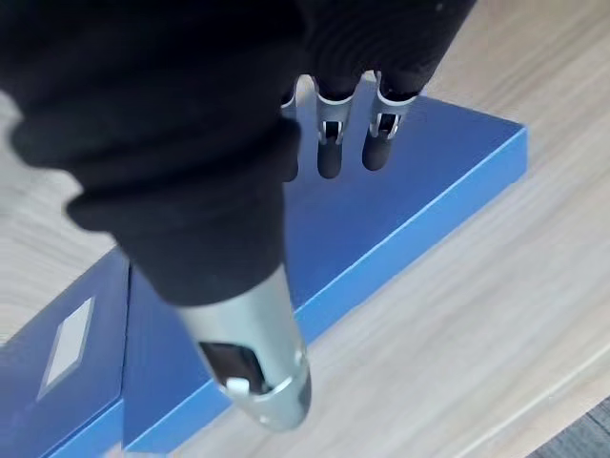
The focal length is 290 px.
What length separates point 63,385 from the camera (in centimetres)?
27.9

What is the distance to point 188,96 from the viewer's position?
3.9 cm

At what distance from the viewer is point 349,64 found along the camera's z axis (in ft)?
0.223

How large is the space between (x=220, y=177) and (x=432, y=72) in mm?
69

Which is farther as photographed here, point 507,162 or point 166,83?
point 507,162

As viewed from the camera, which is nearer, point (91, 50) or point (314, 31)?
point (91, 50)

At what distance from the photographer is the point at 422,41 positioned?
6.2 centimetres

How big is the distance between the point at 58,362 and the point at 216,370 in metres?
0.361

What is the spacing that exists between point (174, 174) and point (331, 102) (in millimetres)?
108

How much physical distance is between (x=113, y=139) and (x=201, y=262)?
0.85 inches

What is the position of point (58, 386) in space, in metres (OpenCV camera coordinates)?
(-0.233, 0.145, 0.283)

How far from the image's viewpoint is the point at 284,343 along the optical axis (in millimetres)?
63

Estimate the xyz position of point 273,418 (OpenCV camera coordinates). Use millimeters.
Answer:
(-5, 43, 69)

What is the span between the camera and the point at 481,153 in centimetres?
17.9

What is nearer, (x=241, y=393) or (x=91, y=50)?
(x=91, y=50)

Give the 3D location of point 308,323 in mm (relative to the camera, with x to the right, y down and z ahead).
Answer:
(8, 57, 196)

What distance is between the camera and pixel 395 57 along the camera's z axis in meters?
0.065

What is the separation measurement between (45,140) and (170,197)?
19mm

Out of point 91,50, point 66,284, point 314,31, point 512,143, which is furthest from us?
point 66,284

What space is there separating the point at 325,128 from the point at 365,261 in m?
0.086

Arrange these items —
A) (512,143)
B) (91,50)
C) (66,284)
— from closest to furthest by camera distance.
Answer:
(91,50) < (512,143) < (66,284)

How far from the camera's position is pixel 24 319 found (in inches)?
17.04

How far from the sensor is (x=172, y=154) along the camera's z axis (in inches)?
1.62
